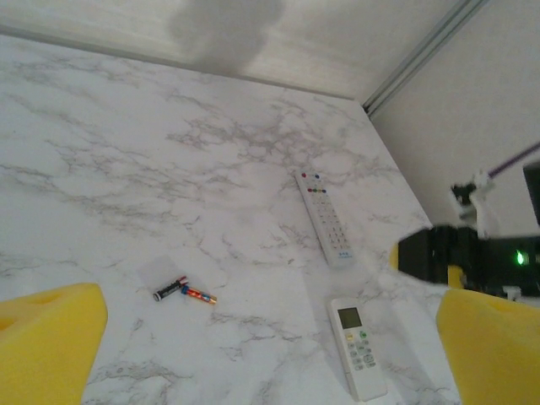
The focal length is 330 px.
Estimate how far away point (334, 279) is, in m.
0.51
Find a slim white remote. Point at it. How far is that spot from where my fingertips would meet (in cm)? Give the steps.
Where the fingertips would meet: at (272, 304), depth ≈ 9.5 cm
Slim white remote: at (326, 219), depth ≈ 54.0 cm
Forward = object depth - fingertip depth = 54.0 - 9.5 = 44.5 cm
Right of the fingertips ≈ 9.2 cm
Down from the fingertips ≈ 0.1 cm
Straight-line distance = √(forward² + right² + down²) = √(44.5² + 9.2² + 0.1²) = 45.4 cm
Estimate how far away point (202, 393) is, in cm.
33.9
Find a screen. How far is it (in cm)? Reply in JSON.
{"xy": [349, 318], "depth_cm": 46.2}
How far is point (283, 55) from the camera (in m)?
0.68
